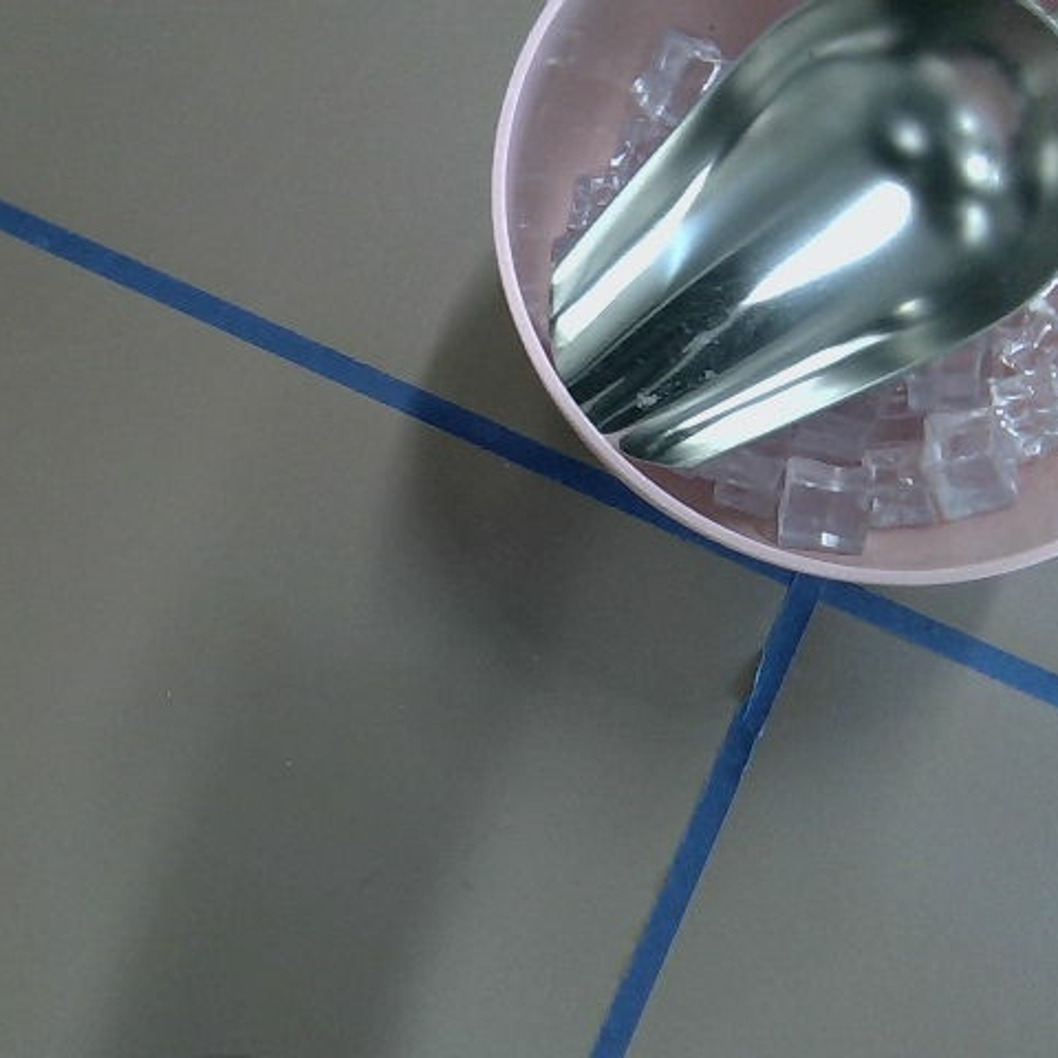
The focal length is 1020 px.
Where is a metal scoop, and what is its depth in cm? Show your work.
Pixel: (825, 223)
Edges: (738, 64), (996, 321)
Apparent span = sqrt((996 - 738)^2 + (321 - 64)^2) = 364 px
Real span: about 9.7 cm
Depth = focal length * real span / apparent span = 1020 * 9.7 / 364 = 27.2 cm
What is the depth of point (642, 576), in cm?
34.3
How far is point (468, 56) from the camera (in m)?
0.36
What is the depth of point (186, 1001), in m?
0.33
